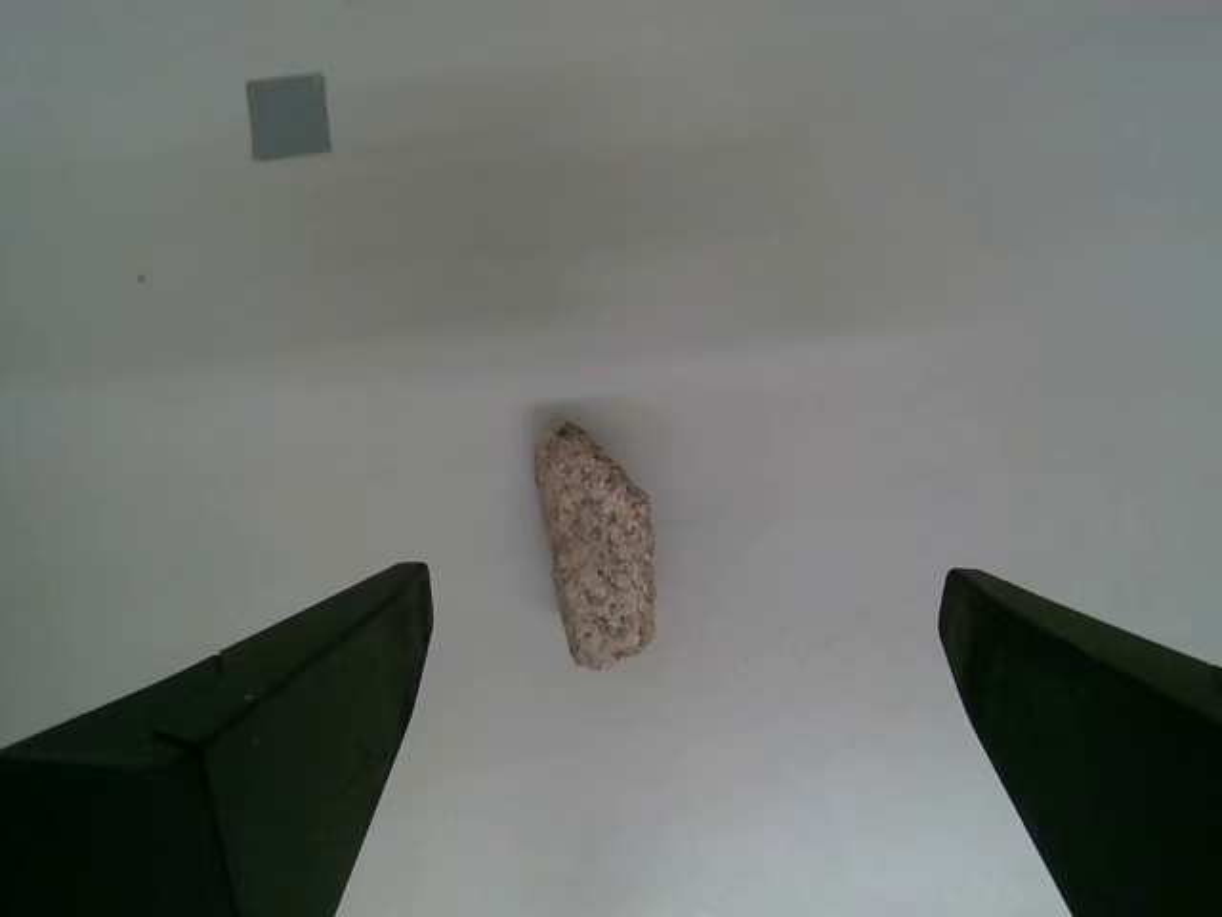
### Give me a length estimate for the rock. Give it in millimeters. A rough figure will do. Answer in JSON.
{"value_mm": 67}

